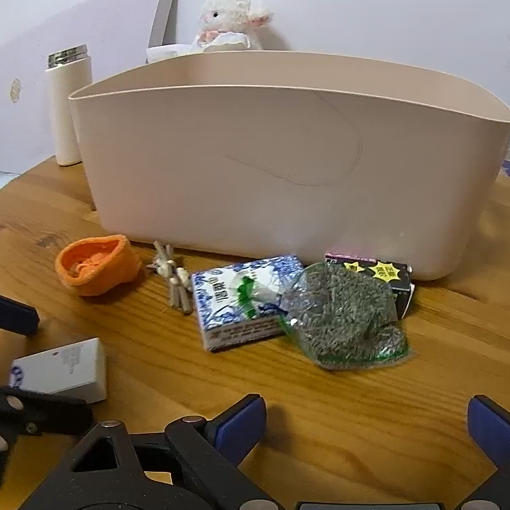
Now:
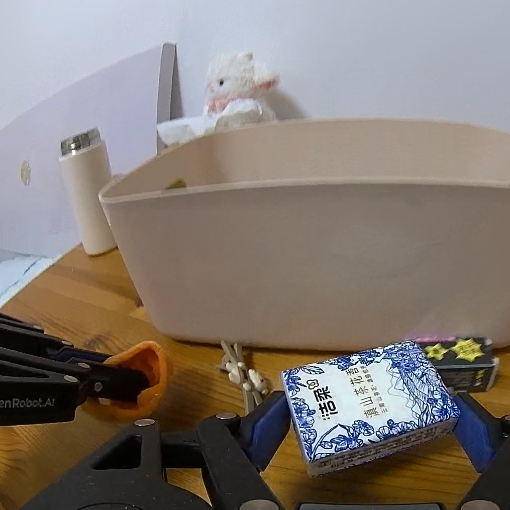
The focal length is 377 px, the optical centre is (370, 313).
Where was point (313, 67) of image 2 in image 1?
[308, 9]
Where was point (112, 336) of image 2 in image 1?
[63, 236]
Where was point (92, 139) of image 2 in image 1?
[78, 54]
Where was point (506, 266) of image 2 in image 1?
[431, 191]
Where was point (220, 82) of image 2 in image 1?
[214, 14]
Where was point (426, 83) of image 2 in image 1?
[416, 39]
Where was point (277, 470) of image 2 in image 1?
[181, 361]
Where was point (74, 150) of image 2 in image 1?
[60, 63]
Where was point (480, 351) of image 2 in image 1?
[397, 276]
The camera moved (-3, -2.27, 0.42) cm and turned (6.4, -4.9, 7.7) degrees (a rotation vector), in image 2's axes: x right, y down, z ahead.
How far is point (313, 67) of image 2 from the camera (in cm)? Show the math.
Match in image 1: (308, 9)
Lens distortion: too large to triangulate
Estimated depth ≈ 56.9 cm
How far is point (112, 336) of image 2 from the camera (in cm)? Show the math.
Match in image 1: (63, 236)
Lens distortion: too large to triangulate
Estimated depth ≈ 25.4 cm
